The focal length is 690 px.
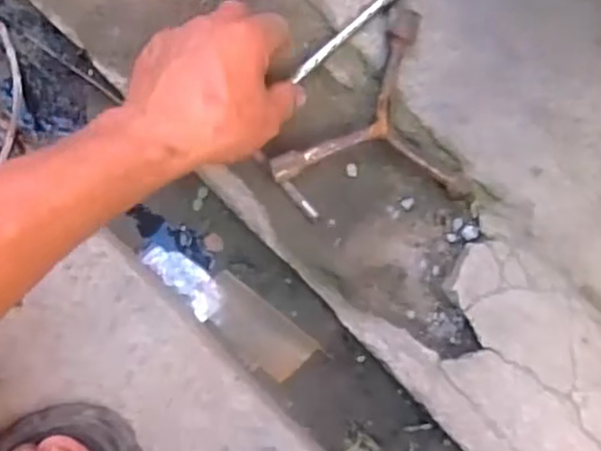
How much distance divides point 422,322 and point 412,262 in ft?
0.15

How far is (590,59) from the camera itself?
1.774 ft

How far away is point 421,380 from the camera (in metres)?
0.51

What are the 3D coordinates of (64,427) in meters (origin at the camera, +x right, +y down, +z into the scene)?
(-0.156, 0.133, 0.478)

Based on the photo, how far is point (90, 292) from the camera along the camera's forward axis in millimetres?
507

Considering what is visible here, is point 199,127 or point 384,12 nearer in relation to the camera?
point 199,127

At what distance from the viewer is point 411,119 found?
520 mm

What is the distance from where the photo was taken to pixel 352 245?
20.72 inches

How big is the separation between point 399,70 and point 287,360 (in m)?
0.24

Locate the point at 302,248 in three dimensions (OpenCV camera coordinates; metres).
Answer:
(0.002, 0.017, 0.524)

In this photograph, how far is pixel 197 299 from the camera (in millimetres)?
543

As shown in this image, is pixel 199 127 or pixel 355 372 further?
pixel 355 372

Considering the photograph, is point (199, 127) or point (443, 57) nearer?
point (199, 127)

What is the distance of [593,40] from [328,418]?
0.38 m

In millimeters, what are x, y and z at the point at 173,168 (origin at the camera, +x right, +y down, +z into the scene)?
(-68, -31, 374)

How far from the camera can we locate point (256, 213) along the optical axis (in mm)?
508

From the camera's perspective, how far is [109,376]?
50.4 cm

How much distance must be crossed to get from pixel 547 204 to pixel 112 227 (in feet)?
1.11

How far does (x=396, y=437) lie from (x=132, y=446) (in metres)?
0.20

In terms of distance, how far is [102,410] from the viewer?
0.49m

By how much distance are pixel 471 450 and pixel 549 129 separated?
0.26 m
